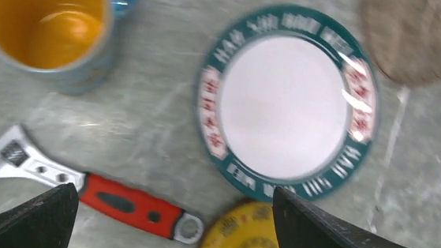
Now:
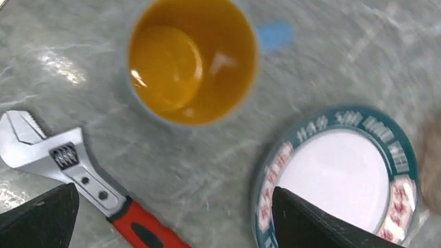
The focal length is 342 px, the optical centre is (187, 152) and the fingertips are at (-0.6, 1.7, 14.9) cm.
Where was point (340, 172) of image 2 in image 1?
[282, 79]
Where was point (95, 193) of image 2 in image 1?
[54, 177]
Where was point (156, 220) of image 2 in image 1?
[120, 185]
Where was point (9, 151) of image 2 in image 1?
out of view
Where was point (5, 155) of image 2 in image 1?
out of view
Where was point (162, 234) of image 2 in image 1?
[129, 196]
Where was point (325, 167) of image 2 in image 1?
[262, 78]
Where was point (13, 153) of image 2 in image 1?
out of view
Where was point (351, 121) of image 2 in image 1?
[268, 25]
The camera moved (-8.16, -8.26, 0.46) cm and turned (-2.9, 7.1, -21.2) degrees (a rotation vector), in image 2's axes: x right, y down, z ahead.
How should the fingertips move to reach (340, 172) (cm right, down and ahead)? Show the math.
Match in image 1: (282, 79)
Lens distortion: small
Without the rotation = (282, 79) rotated by (2.9, -7.1, 21.2) degrees = (262, 95)
Disparity in x = 262 - 340 = -78 px
Pixels from centre = 262 - 187 = 75 px
Depth = (focal length × move right - pixels from centre × move ahead) / disparity = (342 × (-8.16) - 75 × 0.46) / (-78) = (-2790.72 - 34.5) / (-78) = -2825.22 / (-78) = 36.2 cm
Right of the camera = (x - centre x) × depth / focal length = (340 - 187) × 36.2 / 342 = 16.2 cm
Down from the camera = (y - centre y) × depth / focal length = (172 - 152) × 36.2 / 342 = 2.1 cm
Offset = (right, down, depth) - fingertips = (16.2, 2.1, 36.2) - (-0.6, 1.7, 14.9) = (16.8, 0.4, 21.3) cm
Between the fingers? no
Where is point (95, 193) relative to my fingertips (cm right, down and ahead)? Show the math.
Match in image 1: (54, 177)
Lens distortion: small
Without the rotation = (54, 177) rotated by (2.9, -7.1, 21.2) degrees = (6, 100)
Disparity in y = 100 - 193 = -93 px
Pixels from centre = 100 - 152 = -52 px
Depth = (focal length × move down - pixels from centre × move ahead) / disparity = (342 × (-8.26) - (-52) × 0.46) / (-93) = (-2824.92 - (-23.92)) / (-93) = -2801 / (-93) = 30.1 cm
Right of the camera = (x - centre x) × depth / focal length = (95 - 187) × 30.1 / 342 = -8.1 cm
Down from the camera = (y - centre y) × depth / focal length = (193 - 152) × 30.1 / 342 = 3.6 cm
Offset = (right, down, depth) - fingertips = (-8.1, 3.6, 30.1) - (-0.6, 1.7, 14.9) = (-7.5, 1.9, 15.2) cm
Between the fingers? no
